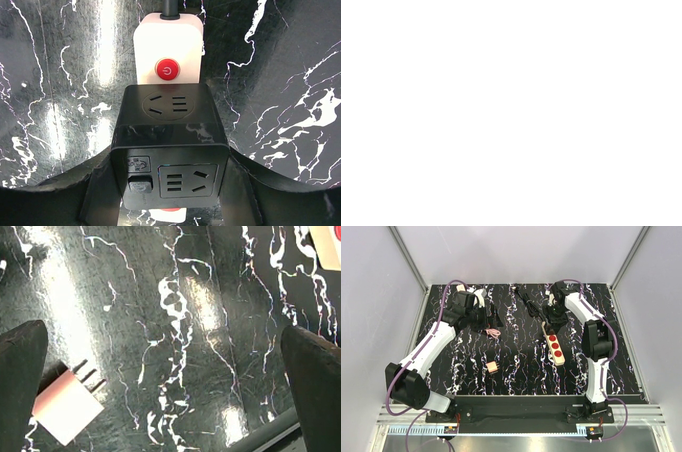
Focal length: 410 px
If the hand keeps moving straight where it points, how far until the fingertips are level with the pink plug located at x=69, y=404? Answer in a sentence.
The axial distance from the jaws to the pink plug located at x=69, y=404 is 5 cm.
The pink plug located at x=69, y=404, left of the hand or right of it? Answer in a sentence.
To line up with the pink plug located at x=69, y=404, the gripper must shift left.
